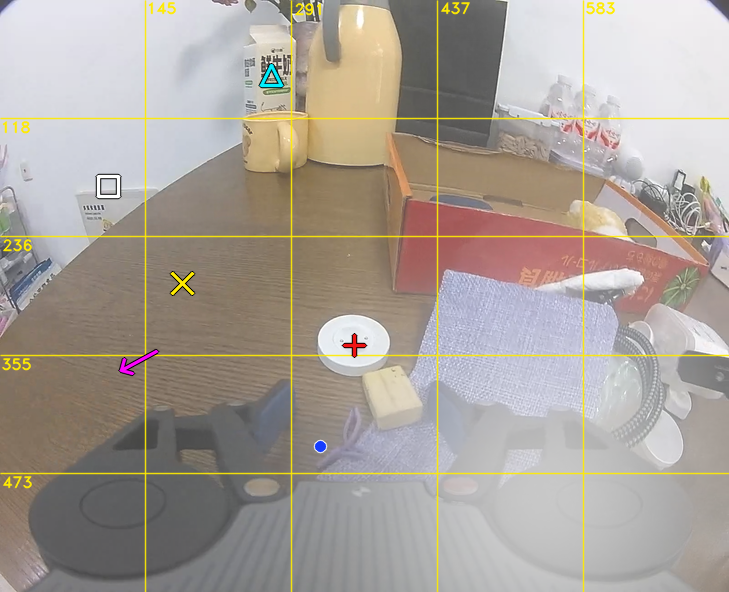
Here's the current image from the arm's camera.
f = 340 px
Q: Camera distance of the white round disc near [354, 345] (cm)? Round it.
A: 19 cm
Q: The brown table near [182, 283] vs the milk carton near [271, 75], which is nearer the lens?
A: the brown table
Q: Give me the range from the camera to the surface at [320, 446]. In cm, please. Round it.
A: 15 cm
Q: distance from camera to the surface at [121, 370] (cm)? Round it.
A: 17 cm
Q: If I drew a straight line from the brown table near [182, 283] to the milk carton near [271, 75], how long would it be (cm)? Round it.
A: 43 cm
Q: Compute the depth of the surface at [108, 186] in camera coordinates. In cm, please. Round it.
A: 81 cm
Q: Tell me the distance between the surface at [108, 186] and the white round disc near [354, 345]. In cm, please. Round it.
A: 109 cm
